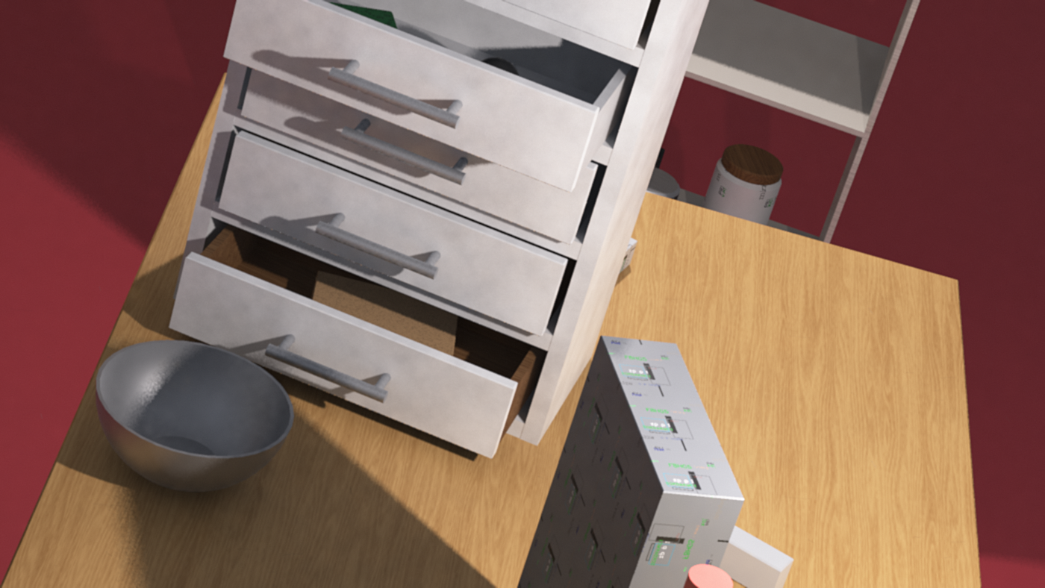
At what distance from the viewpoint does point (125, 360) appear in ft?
7.706

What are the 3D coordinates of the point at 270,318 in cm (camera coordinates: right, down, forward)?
(-21.6, 2.1, 244.4)

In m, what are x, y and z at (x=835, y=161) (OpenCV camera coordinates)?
(0.506, -0.214, 4.598)

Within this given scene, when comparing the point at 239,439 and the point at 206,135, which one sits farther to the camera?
the point at 206,135

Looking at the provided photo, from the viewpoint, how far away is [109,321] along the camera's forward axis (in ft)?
11.981

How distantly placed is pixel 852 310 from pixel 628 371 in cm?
84.1

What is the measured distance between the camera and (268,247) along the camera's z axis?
262.7cm

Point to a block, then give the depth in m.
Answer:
(755, 562), 2.394 m

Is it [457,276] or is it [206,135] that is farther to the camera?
[206,135]

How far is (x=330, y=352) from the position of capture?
2441 mm

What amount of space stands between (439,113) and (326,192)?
0.237 metres

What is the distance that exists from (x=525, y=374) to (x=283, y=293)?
21.9 cm

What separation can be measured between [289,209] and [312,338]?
11.6 centimetres

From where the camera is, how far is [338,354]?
2439mm

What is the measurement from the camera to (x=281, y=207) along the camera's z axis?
2.466 m

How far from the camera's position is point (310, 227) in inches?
97.09

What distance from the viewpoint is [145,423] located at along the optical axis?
2.365 m

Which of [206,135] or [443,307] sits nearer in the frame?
[443,307]
